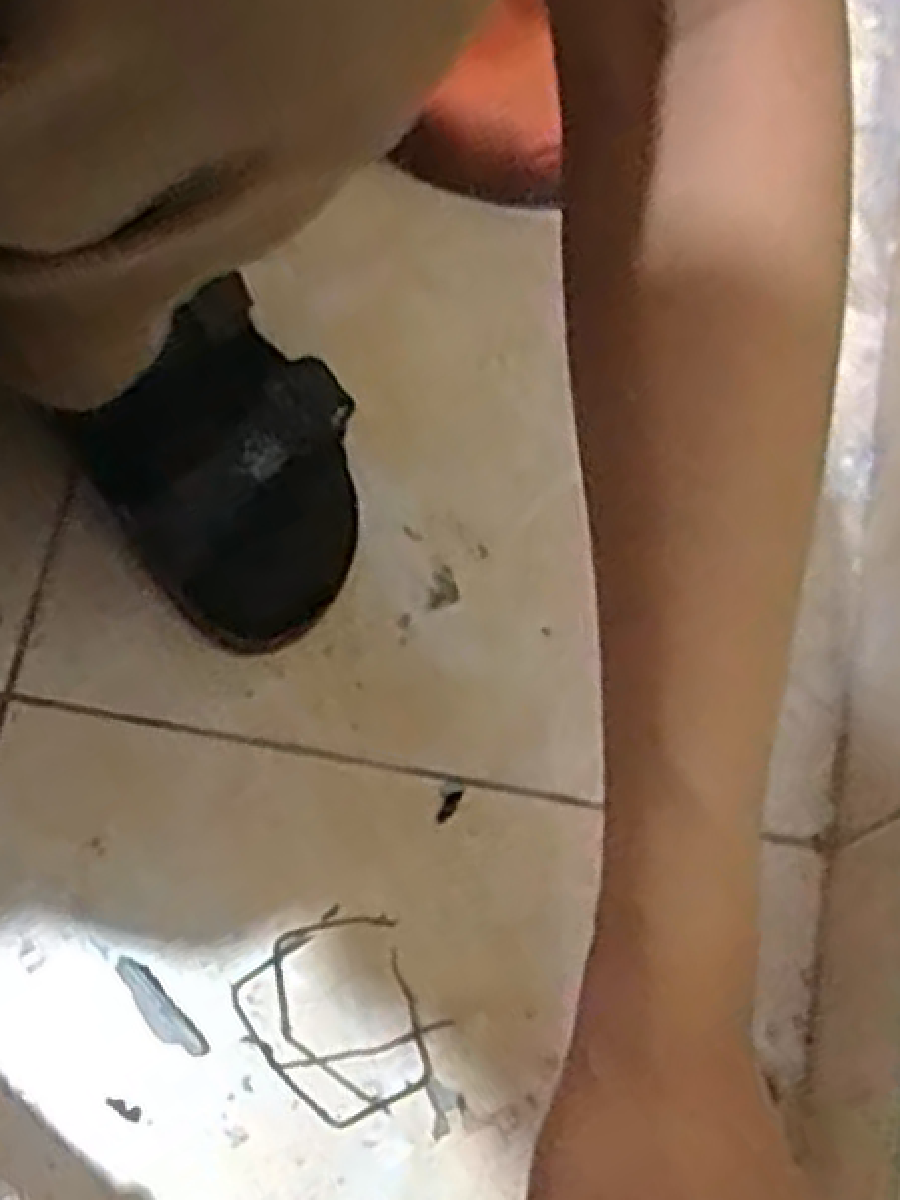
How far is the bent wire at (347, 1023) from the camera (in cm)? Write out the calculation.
Edges: (327, 911), (440, 1139)
Physical size ≈ 10.4 cm
Size in the image = √((440 − 327)² + (1139 − 911)²) = 254 px
Focal length ≈ 1270 px
Distance from the camera = focal length × physical size ÷ size in the image = 1270 × 10.4 ÷ 254 = 52.0 cm
